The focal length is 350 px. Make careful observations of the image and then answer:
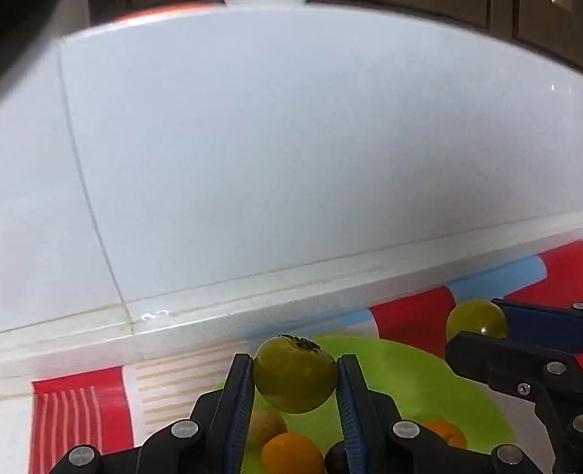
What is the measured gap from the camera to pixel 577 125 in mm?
289

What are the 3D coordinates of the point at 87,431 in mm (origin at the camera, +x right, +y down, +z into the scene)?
(-147, 133, 188)

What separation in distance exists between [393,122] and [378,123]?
0.01m

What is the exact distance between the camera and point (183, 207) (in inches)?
8.33

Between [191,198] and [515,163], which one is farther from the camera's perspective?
[515,163]

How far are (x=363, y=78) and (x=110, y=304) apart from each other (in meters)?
0.23

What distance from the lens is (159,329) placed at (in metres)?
0.23

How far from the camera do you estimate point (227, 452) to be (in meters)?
0.07

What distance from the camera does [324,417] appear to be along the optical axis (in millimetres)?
208

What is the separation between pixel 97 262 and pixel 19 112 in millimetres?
112

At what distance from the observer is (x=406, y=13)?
0.25m

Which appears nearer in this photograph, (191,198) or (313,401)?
(313,401)

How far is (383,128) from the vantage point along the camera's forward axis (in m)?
0.23

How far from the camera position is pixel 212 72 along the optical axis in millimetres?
177

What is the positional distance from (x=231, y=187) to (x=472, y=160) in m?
0.20

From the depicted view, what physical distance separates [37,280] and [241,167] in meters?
0.16

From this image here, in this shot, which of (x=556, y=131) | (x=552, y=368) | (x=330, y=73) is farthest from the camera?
(x=556, y=131)

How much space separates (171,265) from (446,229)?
23.5cm

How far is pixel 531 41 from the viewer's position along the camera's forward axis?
11.47 inches

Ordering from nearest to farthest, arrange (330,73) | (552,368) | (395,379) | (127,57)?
(552,368) < (127,57) < (330,73) < (395,379)

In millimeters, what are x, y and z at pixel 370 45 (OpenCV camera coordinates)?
(49, -123, 194)

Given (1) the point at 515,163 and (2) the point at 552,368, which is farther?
(1) the point at 515,163

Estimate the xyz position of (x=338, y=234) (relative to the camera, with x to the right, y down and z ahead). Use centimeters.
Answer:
(3.5, -0.2, 26.1)
